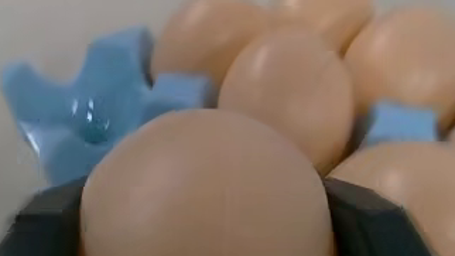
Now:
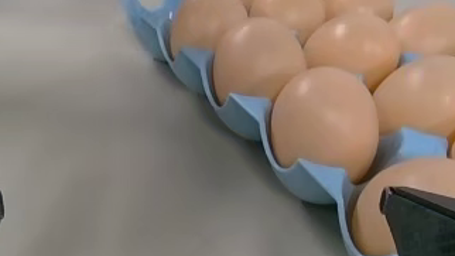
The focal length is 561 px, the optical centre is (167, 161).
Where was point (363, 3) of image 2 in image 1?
[420, 57]
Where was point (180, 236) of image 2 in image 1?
out of view
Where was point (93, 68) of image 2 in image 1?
out of view
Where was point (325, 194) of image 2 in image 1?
out of view
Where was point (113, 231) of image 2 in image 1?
out of view
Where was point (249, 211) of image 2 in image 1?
out of view
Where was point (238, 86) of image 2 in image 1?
out of view
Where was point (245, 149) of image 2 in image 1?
out of view
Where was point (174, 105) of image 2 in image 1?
out of view
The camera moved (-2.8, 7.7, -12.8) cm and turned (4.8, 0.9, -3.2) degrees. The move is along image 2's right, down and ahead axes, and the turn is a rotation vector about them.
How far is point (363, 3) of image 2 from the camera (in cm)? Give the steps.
Same point in image 1: (420, 57)
Lens distortion: small
Corrected for the turn = (420, 57) rotated by (-4.8, -0.9, 3.2) degrees = (411, 119)
Shift in y = 119 − 3 = 116 px
Pixels from centre = 119 − 161 = -42 px
Depth = (focal length × move down − pixels from centre × move ahead) ÷ shift = (561 × 7.7 − (-42) × (-12.8)) ÷ 116 = (4319.7 − 537.6) ÷ 116 = 3782.1 ÷ 116 = 32.6 cm
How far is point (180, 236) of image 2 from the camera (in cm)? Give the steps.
Same point in image 1: out of view, so can't triangulate
Depth by eye ≈ 21.9 cm
